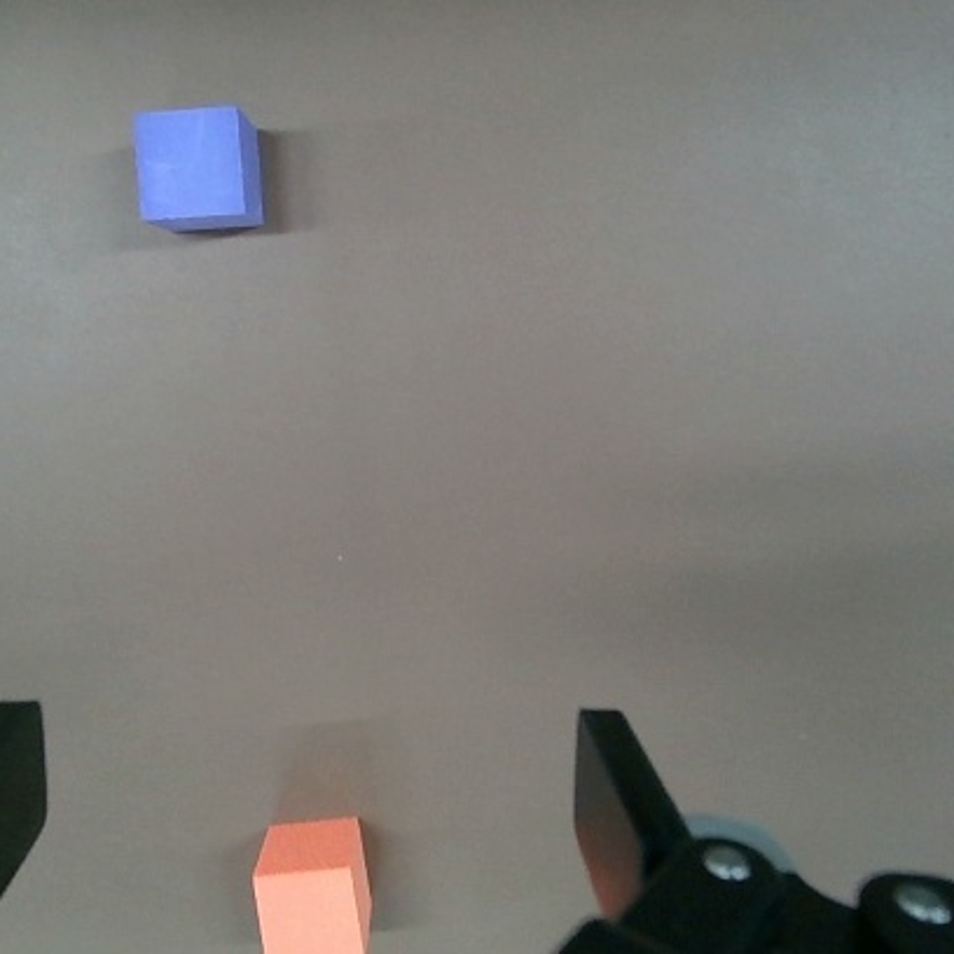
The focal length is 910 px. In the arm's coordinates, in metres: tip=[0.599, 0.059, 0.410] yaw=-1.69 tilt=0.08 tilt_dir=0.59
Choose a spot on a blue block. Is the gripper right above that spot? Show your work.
Blue block: pixel (197, 153)
Spot straight below the gripper: (391, 456)
Gap right in the picture ~ -0.103 m
Gap up in the picture ~ 0.179 m
Picture right, in the arm's axes = (cos(yaw), sin(yaw)) = (cos(-1.69), sin(-1.69)) = (-0.119, -0.993)
Picture up, in the arm's axes = (-sin(yaw), cos(yaw)) = (0.993, -0.119)
Move = gap right * picture right + gap up * picture up = -0.103 * (-0.119, -0.993) + 0.179 * (0.993, -0.119) = (0.190, 0.081) m
New position = tip + move = (0.599, 0.059) + (0.190, 0.081) = (0.789, 0.140) m
Distance to move = sqrt(0.190**2 + 0.081**2) = 0.207 m
Lined up (within 0.02 m)? 0.207 >= 0.02, so no
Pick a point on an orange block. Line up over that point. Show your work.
Orange block: pixel (312, 889)
Spot straight below the gripper: (391, 456)
Gap right in the picture ~ -0.049 m
Gap up in the picture ~ -0.258 m
Picture right, in the arm's axes = (cos(yaw), sin(yaw)) = (cos(-1.69), sin(-1.69)) = (-0.119, -0.993)
Picture up, in the arm's axes = (-sin(yaw), cos(yaw)) = (0.993, -0.119)
Move = gap right * picture right + gap up * picture up = -0.049 * (-0.119, -0.993) + (-0.258) * (0.993, -0.119) = (-0.250, 0.079) m
New position = tip + move = (0.599, 0.059) + (-0.250, 0.079) = (0.349, 0.138) m
Distance to move = sqrt((-0.250)**2 + 0.079**2) = 0.262 m
Lined up already (within 0.02 m)? 0.262 >= 0.02, so no
